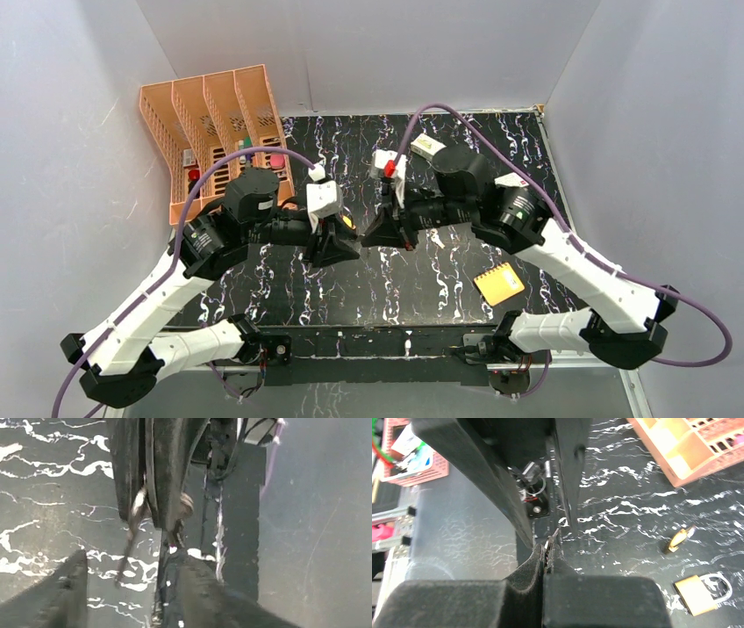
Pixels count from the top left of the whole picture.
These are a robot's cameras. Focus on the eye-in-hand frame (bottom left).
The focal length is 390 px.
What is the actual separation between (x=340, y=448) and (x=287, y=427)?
0.09m

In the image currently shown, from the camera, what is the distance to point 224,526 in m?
0.53

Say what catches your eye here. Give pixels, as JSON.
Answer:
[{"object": "tiny silver metal key", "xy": [130, 534]}]

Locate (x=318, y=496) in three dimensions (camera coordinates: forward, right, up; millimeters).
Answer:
(580, 189, 39)

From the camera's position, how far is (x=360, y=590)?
1.789 ft

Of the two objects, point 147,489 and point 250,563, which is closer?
point 147,489

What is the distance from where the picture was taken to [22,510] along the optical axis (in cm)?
46.9

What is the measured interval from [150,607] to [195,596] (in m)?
0.35

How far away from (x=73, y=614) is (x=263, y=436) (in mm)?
511

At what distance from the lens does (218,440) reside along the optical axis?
55.8 centimetres

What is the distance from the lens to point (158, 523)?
127 mm

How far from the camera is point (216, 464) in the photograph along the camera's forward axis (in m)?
0.55

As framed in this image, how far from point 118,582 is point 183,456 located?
363mm

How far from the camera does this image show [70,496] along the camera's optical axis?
19.28 inches

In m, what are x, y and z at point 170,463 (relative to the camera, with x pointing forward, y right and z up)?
(0.111, -0.005, 0.017)

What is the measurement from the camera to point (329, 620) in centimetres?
52.0

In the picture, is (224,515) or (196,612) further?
(224,515)

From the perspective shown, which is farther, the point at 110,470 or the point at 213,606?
the point at 110,470
